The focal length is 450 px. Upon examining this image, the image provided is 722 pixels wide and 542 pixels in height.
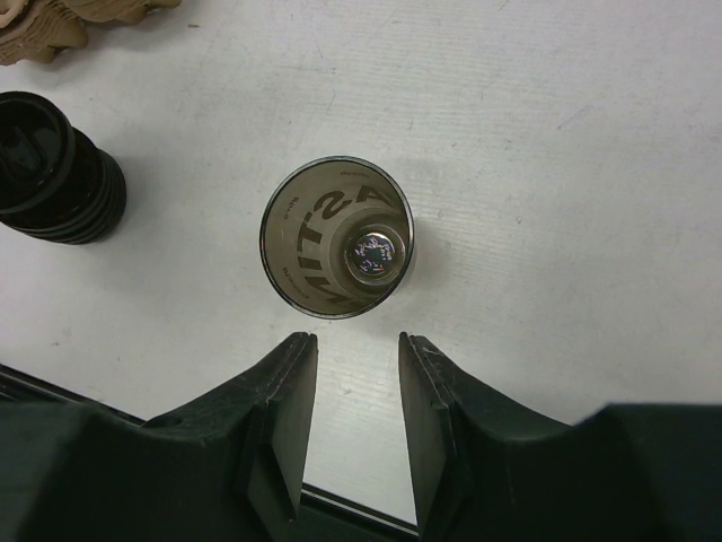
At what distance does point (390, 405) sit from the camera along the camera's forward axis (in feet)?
1.042

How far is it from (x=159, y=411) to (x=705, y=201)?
1.403 ft

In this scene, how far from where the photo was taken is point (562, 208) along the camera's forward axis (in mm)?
294

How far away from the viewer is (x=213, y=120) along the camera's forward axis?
1.237 ft

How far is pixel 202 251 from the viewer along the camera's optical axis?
0.371 meters

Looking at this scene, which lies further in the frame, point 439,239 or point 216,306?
point 216,306

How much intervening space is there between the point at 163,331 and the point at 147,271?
5.5 cm

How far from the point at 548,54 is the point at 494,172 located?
0.290 feet

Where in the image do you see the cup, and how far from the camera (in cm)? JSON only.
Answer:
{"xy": [336, 237], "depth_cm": 32.7}

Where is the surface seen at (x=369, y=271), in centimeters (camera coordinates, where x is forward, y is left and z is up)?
(32.8, -0.8, -0.2)

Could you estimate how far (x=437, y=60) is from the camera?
0.326 metres

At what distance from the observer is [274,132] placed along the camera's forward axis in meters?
0.360

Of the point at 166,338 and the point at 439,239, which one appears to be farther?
the point at 166,338

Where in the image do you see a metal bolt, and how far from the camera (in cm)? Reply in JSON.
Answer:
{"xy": [375, 254], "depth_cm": 32.8}

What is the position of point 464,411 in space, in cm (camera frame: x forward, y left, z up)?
(8.1, -1.9, -2.6)

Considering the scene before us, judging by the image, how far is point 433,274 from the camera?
315mm

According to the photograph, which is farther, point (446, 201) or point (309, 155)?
point (309, 155)

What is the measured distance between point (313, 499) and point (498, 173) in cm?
27.3

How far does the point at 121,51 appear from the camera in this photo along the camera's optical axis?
1.353 ft
